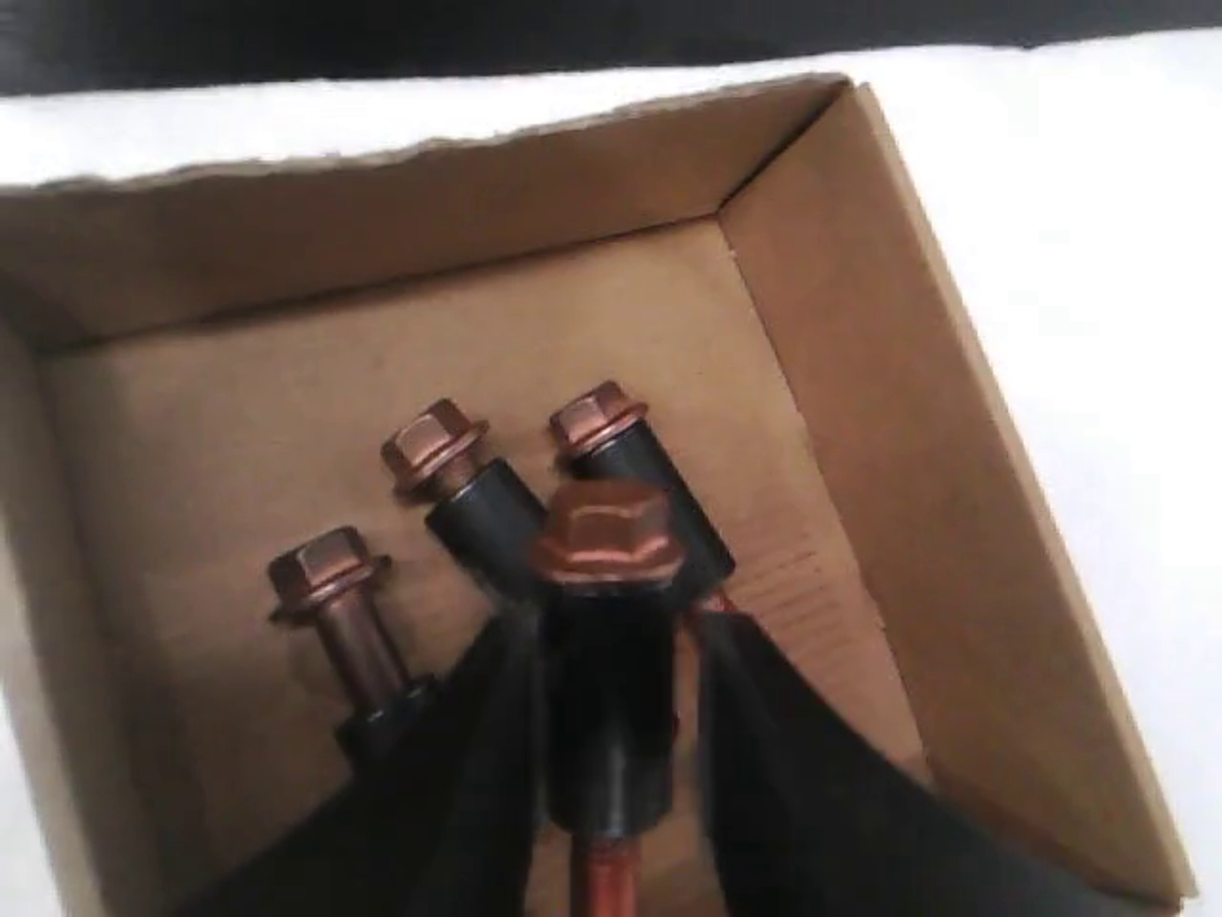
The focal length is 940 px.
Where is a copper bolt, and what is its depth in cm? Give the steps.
Pixel: (430, 457)
Endpoints: (397, 484), (481, 420)
Size in the image = sqrt((481 - 397)**2 + (484 - 420)**2) = 106 px
Real size ~ 1.9 cm
Depth = focal length * real size / size in the image = 940 * 1.9 / 106 = 16.8 cm
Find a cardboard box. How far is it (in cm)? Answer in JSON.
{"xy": [222, 333], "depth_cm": 17.4}
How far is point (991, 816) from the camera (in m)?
0.188
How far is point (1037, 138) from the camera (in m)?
0.270
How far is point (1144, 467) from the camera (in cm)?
25.4
